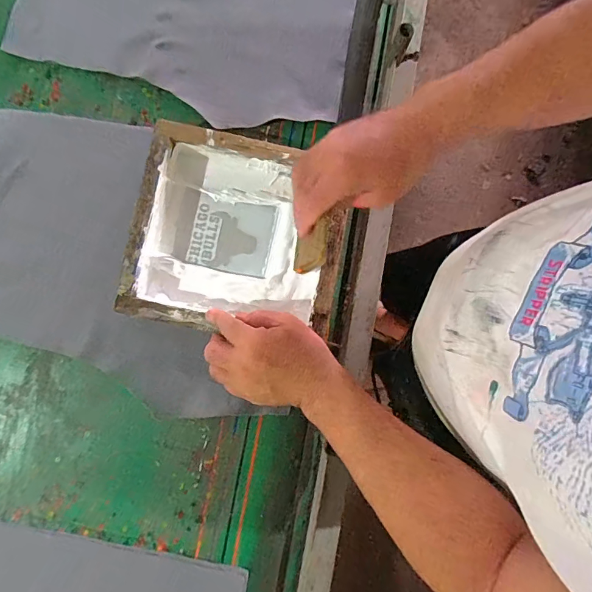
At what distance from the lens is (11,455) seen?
0.502m

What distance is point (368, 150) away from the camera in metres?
0.347

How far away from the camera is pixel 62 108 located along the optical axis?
1.800 ft

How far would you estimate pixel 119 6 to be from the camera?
56.1 cm

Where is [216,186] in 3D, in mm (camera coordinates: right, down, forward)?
(-106, -146, 530)

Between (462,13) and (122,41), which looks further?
(462,13)

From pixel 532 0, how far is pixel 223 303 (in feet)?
5.747

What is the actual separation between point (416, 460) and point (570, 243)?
227 millimetres

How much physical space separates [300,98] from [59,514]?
62.2cm

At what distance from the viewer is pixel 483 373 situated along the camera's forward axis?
0.332 metres

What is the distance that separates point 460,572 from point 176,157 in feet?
1.756

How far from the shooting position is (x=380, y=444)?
1.235ft

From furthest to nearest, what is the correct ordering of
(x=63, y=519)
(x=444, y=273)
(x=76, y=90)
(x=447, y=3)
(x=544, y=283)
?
(x=447, y=3) → (x=76, y=90) → (x=63, y=519) → (x=444, y=273) → (x=544, y=283)

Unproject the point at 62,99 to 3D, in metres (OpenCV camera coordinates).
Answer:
(-0.324, -0.272, 0.549)

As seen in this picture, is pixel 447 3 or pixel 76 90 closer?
pixel 76 90

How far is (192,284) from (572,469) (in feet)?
1.397

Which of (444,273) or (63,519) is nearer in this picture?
(444,273)

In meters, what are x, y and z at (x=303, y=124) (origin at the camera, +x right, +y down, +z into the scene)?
(0.010, -0.230, 0.532)

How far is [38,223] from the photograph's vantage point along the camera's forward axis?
0.521 meters

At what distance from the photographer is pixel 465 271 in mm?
386

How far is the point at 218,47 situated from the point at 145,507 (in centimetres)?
61.8

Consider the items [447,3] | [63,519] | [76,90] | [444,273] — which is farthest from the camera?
[447,3]

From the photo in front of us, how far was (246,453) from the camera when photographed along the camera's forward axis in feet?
1.639
